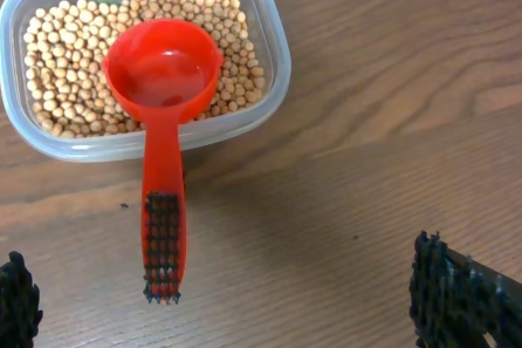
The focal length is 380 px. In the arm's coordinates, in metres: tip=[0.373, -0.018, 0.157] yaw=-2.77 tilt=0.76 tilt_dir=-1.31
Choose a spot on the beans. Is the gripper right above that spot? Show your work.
Beans: at (59, 54)
Spot straight below the gripper: (187, 283)
Error right in the image: about -0.083 m
Error up in the image: about 0.127 m
Image right, in the arm's axes = (cos(yaw), sin(yaw)) = (cos(-2.77), sin(-2.77)) = (-0.932, -0.363)
Image up, in the arm's axes = (-sin(yaw), cos(yaw)) = (0.363, -0.932)
Move = error right * image right + error up * image up = -0.083 * (-0.932, -0.363) + 0.127 * (0.363, -0.932) = (0.123, -0.088) m
New position = tip + move = (0.373, -0.018) + (0.123, -0.088) = (0.496, -0.106) m
Distance to move = sqrt(0.123^2 + (-0.088)^2) = 0.151 m
Lined up (within 0.02 m)? 0.151 >= 0.02, so no
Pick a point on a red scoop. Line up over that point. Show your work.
Red scoop: at (160, 82)
Spot straight below the gripper: (187, 283)
Error right in the image: about -0.023 m
Error up in the image: about 0.118 m
Image right, in the arm's axes = (cos(yaw), sin(yaw)) = (cos(-2.77), sin(-2.77)) = (-0.932, -0.363)
Image up, in the arm's axes = (-sin(yaw), cos(yaw)) = (0.363, -0.932)
Move = error right * image right + error up * image up = -0.023 * (-0.932, -0.363) + 0.118 * (0.363, -0.932) = (0.064, -0.102) m
New position = tip + move = (0.373, -0.018) + (0.064, -0.102) = (0.437, -0.120) m
Distance to move = sqrt(0.064^2 + (-0.102)^2) = 0.120 m
Lined up already (within 0.02 m)? 0.120 >= 0.02, so no
